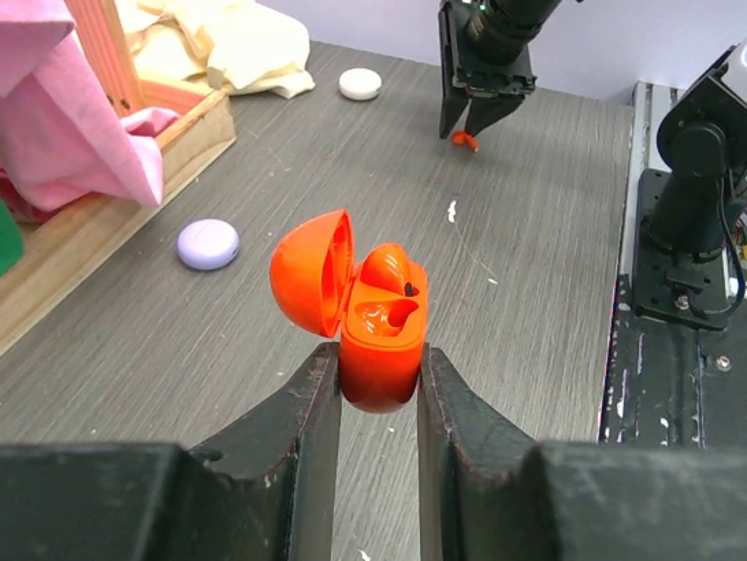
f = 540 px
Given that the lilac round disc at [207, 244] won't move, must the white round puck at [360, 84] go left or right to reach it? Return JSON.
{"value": "left"}
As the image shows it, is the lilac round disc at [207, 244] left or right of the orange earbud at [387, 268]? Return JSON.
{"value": "left"}
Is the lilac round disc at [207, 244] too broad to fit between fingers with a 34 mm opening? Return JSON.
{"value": true}
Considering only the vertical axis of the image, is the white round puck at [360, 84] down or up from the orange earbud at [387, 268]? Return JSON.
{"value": "up"}
